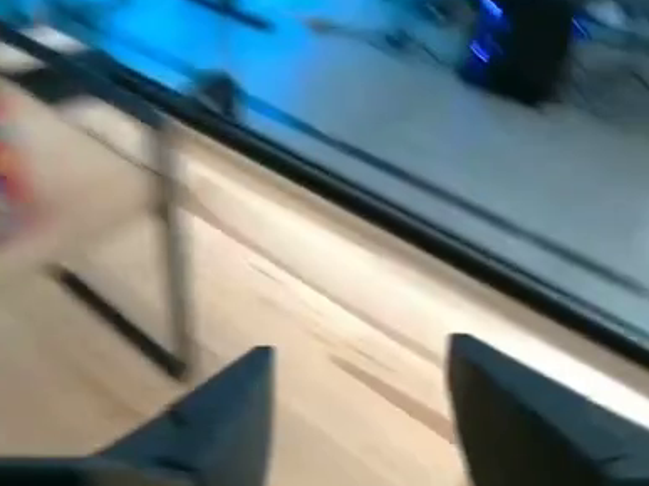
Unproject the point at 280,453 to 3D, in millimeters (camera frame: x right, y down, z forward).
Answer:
(-25, 121, 307)

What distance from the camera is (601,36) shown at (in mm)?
3221

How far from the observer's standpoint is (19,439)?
0.294 meters

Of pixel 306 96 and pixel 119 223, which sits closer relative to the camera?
pixel 119 223

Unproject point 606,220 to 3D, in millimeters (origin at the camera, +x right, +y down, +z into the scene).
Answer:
(1049, -83, 2047)

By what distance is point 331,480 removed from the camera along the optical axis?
29.8 cm

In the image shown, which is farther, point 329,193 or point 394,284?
point 329,193

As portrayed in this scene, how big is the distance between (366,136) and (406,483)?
216.3cm

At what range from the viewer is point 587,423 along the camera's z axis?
6.8 cm

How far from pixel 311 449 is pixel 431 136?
2.255 meters

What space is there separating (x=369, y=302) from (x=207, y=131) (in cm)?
26.8

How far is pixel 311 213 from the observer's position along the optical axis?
480mm

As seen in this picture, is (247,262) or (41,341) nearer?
(41,341)

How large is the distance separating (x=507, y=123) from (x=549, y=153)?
0.282 m

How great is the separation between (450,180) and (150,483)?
7.223ft

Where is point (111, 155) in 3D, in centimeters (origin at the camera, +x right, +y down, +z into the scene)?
(-9.8, -4.1, 25.1)

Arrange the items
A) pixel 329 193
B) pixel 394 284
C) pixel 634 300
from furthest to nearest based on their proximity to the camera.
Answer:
pixel 634 300
pixel 329 193
pixel 394 284

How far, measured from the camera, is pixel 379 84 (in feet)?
9.163

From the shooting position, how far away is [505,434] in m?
0.079

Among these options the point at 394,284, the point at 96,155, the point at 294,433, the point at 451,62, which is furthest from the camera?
the point at 451,62

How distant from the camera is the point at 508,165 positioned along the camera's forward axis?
2.294m

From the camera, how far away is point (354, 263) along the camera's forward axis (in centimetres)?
43.6

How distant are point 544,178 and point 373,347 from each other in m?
2.078
